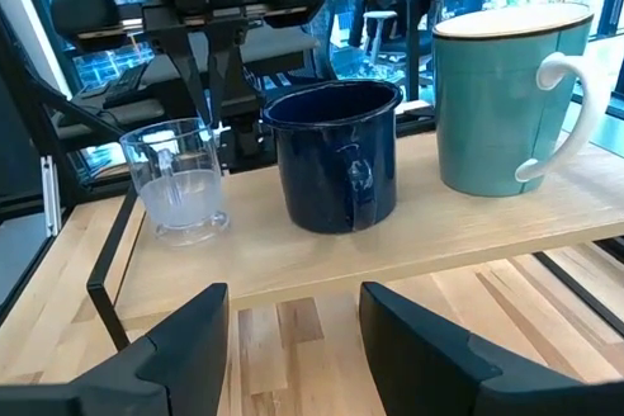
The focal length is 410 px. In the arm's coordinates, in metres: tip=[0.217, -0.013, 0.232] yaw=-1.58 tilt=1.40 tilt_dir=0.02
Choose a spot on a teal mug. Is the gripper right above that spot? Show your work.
Teal mug: at (506, 102)
Going straight down, the gripper lands: below the picture
Offset right in the picture: about 0.151 m
Offset up in the picture: about 0.190 m
Picture right, in the arm's axes = (cos(yaw), sin(yaw)) = (cos(-1.58), sin(-1.58)) = (-0.009, -1.000)
Picture up, in the arm's axes = (-sin(yaw), cos(yaw)) = (1.000, -0.009)
Move = offset right * picture right + offset up * picture up = 0.151 * (-0.009, -1.000) + 0.190 * (1.000, -0.009) = (0.189, -0.153) m
New position = tip + move = (0.217, -0.013) + (0.189, -0.153) = (0.406, -0.166) m
Length of the move = sqrt(0.189^2 + (-0.153)^2) = 0.243 m
Lined up (within 0.02 m)? 0.243 >= 0.02, so no
